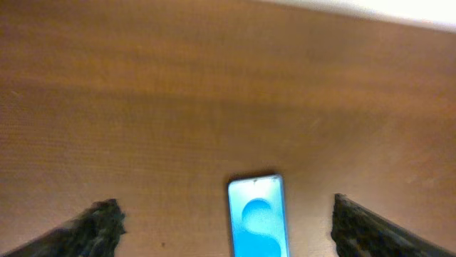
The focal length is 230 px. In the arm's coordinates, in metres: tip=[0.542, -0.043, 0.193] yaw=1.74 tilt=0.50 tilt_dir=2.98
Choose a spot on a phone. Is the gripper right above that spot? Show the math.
Phone: at (255, 193)
Spot straight below the gripper: (199, 157)
Offset right in the image ~ 0.073 m
Offset up in the image ~ -0.048 m
Image right, in the arm's axes = (cos(yaw), sin(yaw)) = (cos(1.74), sin(1.74)) = (-0.168, 0.986)
Image up, in the arm's axes = (-sin(yaw), cos(yaw)) = (-0.986, -0.168)
Move = offset right * image right + offset up * image up = 0.073 * (-0.168, 0.986) + (-0.048) * (-0.986, -0.168) = (0.035, 0.080) m
New position = tip + move = (0.542, -0.043) + (0.035, 0.080) = (0.577, 0.037) m
Length of the move = sqrt(0.035**2 + 0.080**2) = 0.087 m
Lined up (within 0.02 m)? 0.087 >= 0.02, so no
